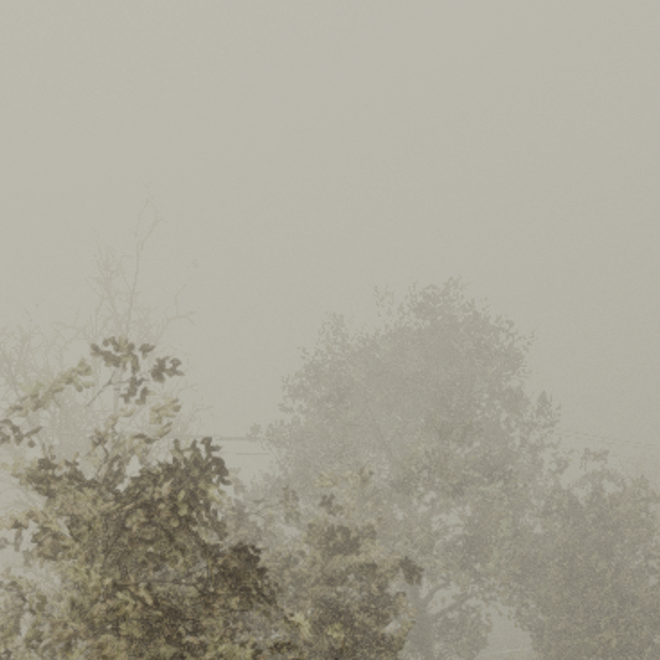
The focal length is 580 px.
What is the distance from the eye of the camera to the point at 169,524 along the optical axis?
593cm

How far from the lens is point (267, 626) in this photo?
416 inches

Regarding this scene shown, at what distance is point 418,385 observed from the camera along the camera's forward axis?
19974mm

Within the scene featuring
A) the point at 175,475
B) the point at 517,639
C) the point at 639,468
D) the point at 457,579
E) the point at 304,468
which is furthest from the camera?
the point at 517,639

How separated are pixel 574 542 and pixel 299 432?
1026 centimetres

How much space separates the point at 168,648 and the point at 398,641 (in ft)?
15.4

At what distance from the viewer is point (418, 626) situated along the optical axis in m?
18.6

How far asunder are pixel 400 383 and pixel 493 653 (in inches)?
912

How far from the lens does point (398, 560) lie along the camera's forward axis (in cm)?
1085

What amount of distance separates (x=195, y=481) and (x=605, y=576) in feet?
52.7

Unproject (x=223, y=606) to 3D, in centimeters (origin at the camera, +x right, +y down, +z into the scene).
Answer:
(-130, 347, 690)

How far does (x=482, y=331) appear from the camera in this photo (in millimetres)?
21402

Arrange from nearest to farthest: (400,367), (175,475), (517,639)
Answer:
(175,475) → (400,367) → (517,639)

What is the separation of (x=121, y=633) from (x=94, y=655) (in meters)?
0.95

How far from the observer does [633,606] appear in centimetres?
1720

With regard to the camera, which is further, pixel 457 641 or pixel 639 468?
pixel 639 468

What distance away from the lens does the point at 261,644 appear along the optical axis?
1003 cm

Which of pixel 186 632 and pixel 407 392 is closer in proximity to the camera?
pixel 186 632

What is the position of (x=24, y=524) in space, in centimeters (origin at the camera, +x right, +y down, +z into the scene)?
(-319, 208, 593)

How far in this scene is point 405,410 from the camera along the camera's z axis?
21.3 metres

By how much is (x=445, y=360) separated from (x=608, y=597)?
904 cm

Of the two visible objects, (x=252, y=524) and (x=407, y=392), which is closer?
(x=252, y=524)

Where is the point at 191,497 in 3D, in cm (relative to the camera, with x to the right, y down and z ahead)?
(-164, 204, 674)
